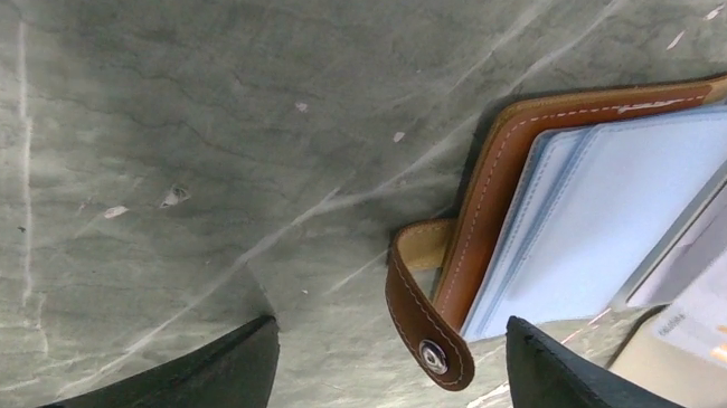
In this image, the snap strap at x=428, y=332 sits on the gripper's right.
